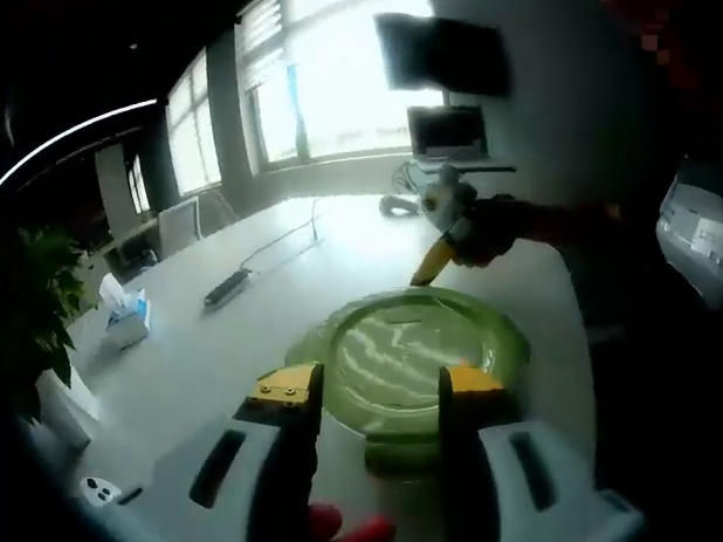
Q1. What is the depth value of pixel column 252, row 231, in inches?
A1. The camera is 33 inches from pixel column 252, row 231.

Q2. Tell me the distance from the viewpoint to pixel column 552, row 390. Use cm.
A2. Somewhere near 18 centimeters.

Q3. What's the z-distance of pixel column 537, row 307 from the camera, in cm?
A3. About 29 centimeters.

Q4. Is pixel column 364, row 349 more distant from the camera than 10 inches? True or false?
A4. False

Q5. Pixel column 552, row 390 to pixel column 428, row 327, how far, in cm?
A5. Around 16 centimeters, point to point.

